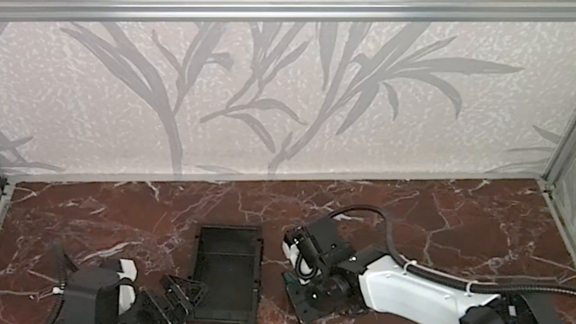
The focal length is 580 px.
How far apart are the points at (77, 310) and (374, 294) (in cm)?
35.4
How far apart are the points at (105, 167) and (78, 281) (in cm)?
61.5
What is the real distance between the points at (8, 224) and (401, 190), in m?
0.806
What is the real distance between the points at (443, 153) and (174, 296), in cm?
74.1
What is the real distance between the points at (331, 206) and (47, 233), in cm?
57.0
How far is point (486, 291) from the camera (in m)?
0.594
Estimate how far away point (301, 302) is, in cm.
91.3
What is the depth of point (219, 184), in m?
1.234
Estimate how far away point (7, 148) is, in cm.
121.2
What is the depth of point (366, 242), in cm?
113.8
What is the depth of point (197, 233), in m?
1.049
